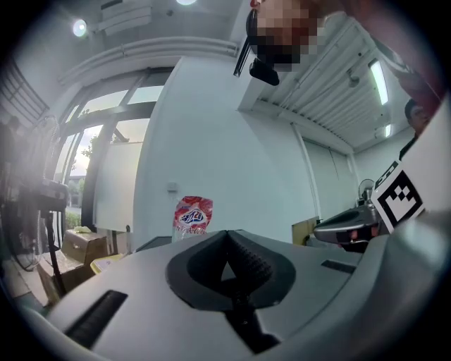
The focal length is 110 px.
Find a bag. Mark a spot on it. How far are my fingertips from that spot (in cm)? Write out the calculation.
Where the fingertips would meet: at (233, 228), depth ~ 11.0 cm
Bag: at (192, 215), depth ~ 54.7 cm
Ahead = object depth - fingertip depth = 54.7 - 11.0 = 43.7 cm
Right of the fingertips ~ -18.7 cm
Down from the fingertips ~ 14.2 cm
Distance = sqrt(ahead**2 + right**2 + down**2) = sqrt(43.7**2 + (-18.7)**2 + 14.2**2) = 49.6 cm
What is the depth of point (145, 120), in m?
1.504
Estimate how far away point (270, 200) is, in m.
1.294
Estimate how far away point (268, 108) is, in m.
1.681
